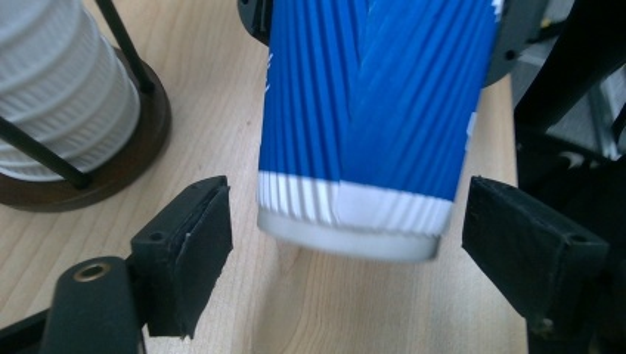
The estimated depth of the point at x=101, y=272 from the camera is 60 mm.
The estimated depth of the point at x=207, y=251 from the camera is 80 mm.
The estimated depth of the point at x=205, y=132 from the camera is 191 mm.
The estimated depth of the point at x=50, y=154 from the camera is 132 mm.
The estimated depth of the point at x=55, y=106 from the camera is 124 mm.
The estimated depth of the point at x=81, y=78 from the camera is 129 mm.
